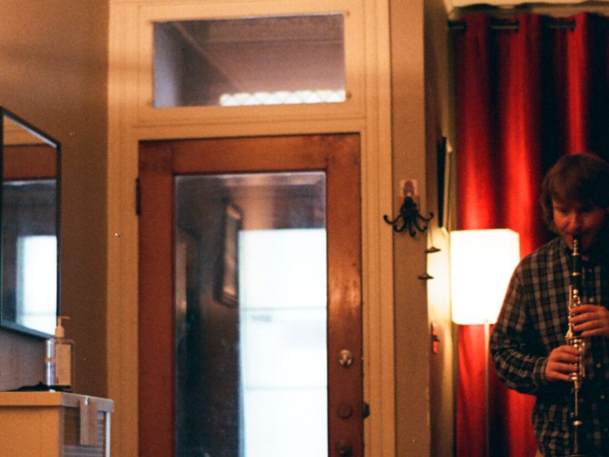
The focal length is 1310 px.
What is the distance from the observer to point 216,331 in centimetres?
494

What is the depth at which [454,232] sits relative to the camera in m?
5.39

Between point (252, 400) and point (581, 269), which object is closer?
point (581, 269)

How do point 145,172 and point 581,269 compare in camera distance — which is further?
point 145,172

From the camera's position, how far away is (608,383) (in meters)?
3.42

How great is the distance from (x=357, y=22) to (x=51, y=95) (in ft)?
4.06

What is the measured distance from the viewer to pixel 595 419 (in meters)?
3.41

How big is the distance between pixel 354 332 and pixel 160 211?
887 mm

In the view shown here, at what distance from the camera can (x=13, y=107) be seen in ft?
13.6

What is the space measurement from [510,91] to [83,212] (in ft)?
6.59

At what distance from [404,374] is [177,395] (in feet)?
2.83

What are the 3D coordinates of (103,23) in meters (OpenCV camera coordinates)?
(-0.78, -0.79, 5.11)

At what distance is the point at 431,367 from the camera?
4.93 m

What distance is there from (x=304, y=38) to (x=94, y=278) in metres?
1.24

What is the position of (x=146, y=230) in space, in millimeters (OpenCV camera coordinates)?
(-605, 10, 5040)

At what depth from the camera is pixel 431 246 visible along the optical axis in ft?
16.5

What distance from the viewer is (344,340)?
4876mm

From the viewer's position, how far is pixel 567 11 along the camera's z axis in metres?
5.91

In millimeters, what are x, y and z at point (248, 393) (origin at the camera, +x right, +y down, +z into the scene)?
(-210, 618, 4885)

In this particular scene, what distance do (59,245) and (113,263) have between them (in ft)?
1.72
